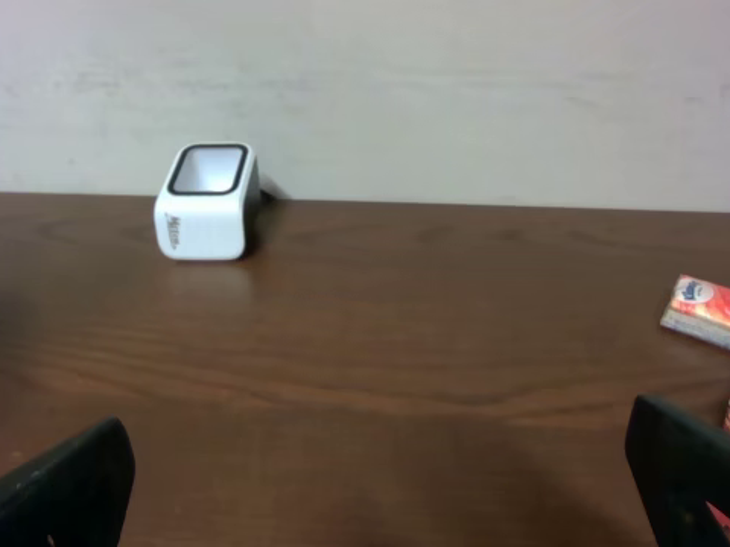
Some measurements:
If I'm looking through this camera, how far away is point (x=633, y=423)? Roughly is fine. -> 9 centimeters
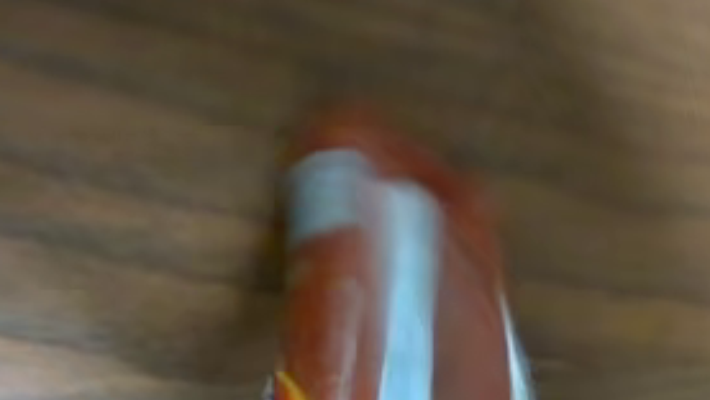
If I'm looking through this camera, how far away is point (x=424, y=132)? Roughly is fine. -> 20 centimeters
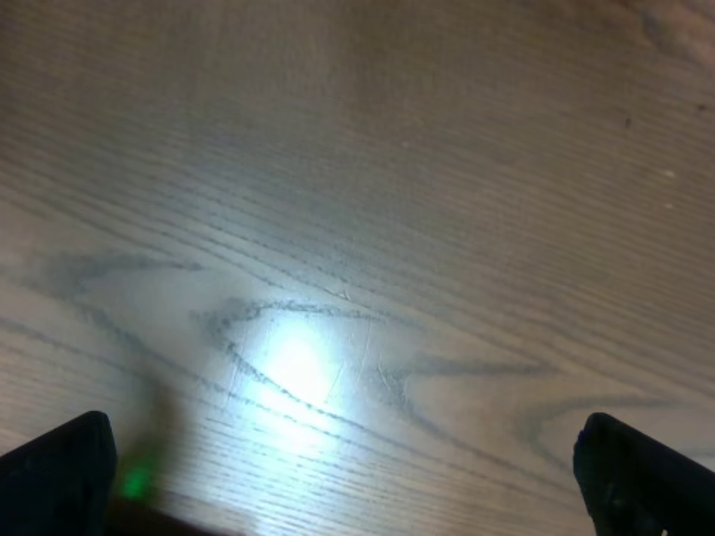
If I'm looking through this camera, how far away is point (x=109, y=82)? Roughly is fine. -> 24 centimeters
